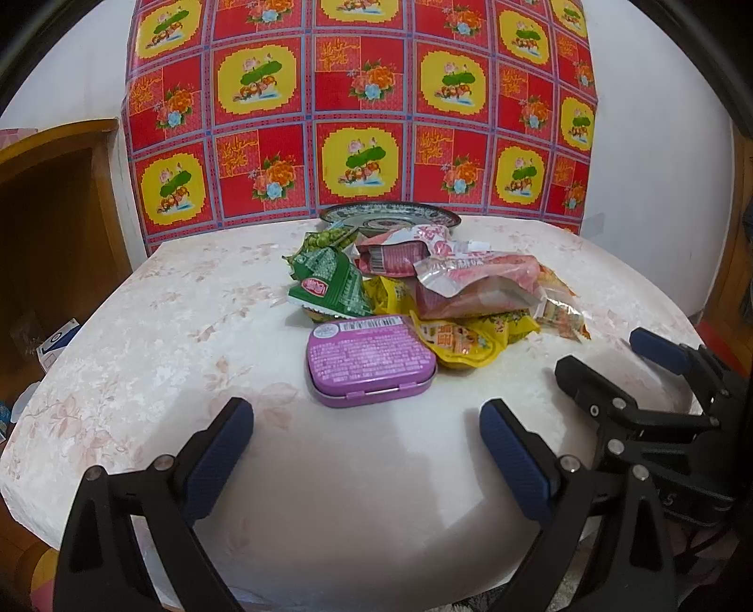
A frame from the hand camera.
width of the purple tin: 0.054 m
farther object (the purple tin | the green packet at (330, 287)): The green packet
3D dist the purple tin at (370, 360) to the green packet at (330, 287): 0.054 m
